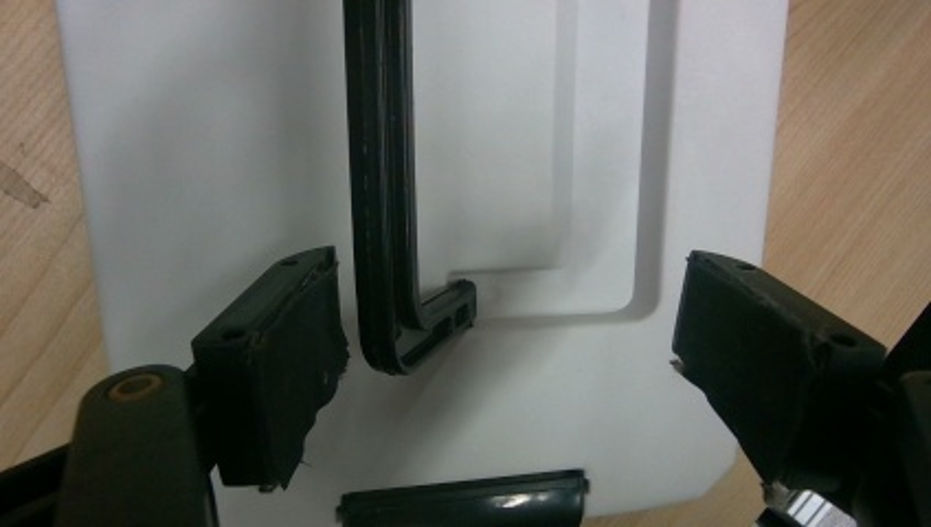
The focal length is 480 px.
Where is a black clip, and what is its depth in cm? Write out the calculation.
Location: (462, 503)
Opposite edges: (341, 498), (585, 498)
Size in pixels = 585 - 341 = 244 px
True size ≈ 7.2 cm
Depth = focal length * true size / size in pixels = 480 * 7.2 / 244 = 14.2 cm
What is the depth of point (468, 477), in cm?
14.2
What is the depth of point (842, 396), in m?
0.07
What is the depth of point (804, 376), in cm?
7.0
